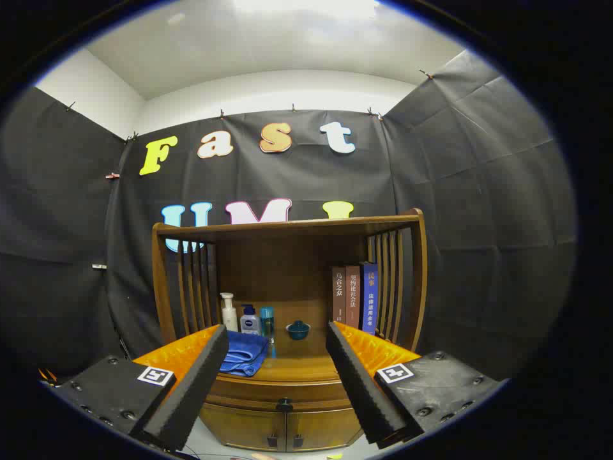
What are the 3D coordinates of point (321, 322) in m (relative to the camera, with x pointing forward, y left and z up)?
(0.684, -0.064, -0.380)

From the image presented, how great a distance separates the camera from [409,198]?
1108 mm

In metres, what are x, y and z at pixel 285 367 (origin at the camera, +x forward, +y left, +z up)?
(0.407, 0.038, -0.388)

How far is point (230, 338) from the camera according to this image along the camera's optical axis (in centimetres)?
45.6

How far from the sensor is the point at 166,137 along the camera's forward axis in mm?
1125

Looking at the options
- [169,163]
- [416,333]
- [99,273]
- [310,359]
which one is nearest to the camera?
[416,333]

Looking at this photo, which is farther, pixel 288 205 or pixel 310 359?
pixel 288 205

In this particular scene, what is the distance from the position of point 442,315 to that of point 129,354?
1.921 m

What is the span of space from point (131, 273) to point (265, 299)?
94.3 centimetres

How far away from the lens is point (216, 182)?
3.610 ft

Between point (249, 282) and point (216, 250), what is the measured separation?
0.187 m

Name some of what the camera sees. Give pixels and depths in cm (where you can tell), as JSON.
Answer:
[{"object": "white pump bottle", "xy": [228, 312], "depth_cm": 55.7}, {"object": "countertop", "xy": [304, 367], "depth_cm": 40.7}, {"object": "small dark knob", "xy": [284, 404]}, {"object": "brown wooden cabinet", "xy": [285, 268], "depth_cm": 72.0}, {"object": "folded blue towel", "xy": [245, 353], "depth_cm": 39.2}, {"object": "small teal bowl", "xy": [298, 329], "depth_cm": 57.5}]

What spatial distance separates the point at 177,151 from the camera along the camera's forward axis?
1.112m

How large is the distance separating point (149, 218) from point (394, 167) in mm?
1577

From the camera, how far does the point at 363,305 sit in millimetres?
523

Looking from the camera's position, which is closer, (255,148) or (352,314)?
(352,314)

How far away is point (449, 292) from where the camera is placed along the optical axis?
0.790 metres

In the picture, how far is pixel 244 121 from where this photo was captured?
3.929 feet
